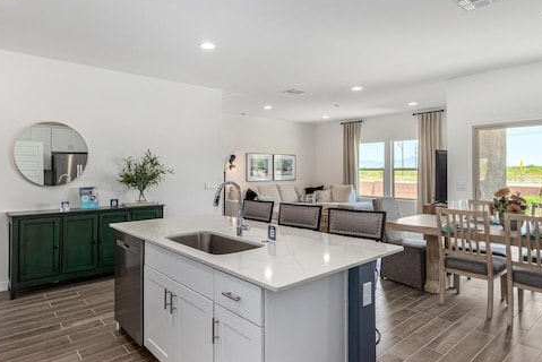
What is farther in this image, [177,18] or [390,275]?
[390,275]

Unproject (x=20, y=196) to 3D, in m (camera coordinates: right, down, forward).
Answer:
(-2.89, 0.17, 3.98)

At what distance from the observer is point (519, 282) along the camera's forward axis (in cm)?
317

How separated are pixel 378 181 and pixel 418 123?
1704 millimetres

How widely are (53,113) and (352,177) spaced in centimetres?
707

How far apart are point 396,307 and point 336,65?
2853mm

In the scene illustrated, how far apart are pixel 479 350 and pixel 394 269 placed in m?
1.55

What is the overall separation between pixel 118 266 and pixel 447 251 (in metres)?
3.07

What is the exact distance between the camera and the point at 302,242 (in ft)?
7.82

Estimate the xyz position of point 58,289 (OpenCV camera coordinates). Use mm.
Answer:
(-2428, 1225, 4004)

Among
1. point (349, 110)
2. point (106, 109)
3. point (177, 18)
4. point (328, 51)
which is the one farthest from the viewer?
point (349, 110)

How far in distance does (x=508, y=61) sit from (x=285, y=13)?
3157 mm

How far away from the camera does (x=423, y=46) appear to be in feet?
12.4

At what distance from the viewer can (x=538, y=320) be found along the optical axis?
3.36 meters

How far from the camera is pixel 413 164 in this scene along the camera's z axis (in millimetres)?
8397

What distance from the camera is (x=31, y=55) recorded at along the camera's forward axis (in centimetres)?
394

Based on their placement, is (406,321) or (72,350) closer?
(72,350)

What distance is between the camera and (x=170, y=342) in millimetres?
2256

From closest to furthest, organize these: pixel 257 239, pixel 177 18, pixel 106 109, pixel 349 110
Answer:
1. pixel 257 239
2. pixel 177 18
3. pixel 106 109
4. pixel 349 110

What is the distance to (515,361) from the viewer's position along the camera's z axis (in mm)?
2654

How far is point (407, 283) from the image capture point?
13.8 ft

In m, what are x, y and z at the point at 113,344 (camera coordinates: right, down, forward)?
(-1.23, 1.27, 2.78)

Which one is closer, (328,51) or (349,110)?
(328,51)
